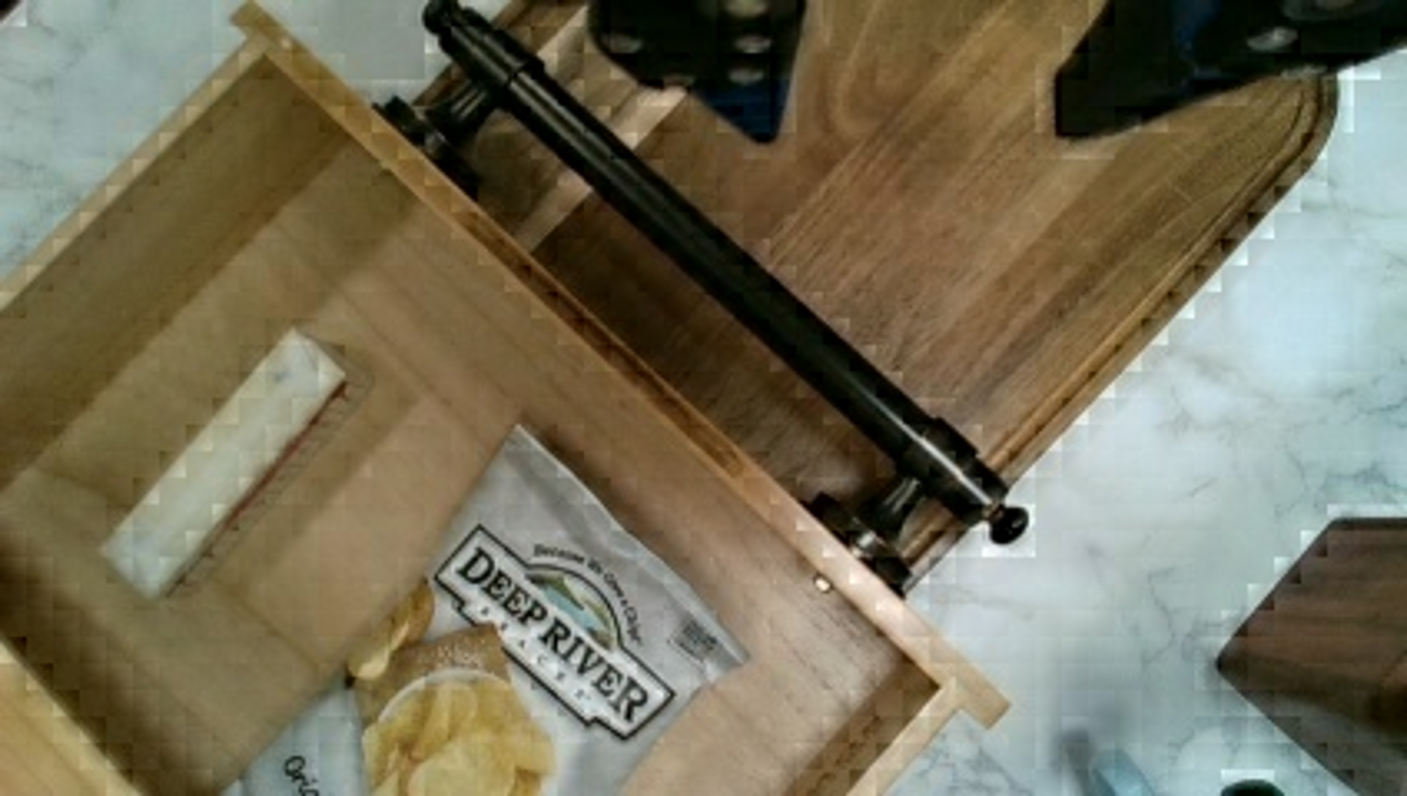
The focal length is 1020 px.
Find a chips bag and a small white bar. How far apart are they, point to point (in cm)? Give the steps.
Chips bag: pixel (529, 648), depth ≈ 38.6 cm
Small white bar: pixel (223, 462), depth ≈ 40.1 cm
Gap in the image plane ≈ 14.0 cm
Depth gap = 40.1 - 38.6 = 1.5 cm
Total distance = √(gap in the image plane² + depth gap²) = √(14.0² + 1.5²) = 14.1 cm
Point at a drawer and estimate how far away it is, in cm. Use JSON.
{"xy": [416, 383], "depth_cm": 43.7}
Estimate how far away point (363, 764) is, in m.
0.381
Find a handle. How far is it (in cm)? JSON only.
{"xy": [731, 283], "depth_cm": 38.0}
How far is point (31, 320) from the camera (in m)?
0.384
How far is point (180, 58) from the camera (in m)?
0.475
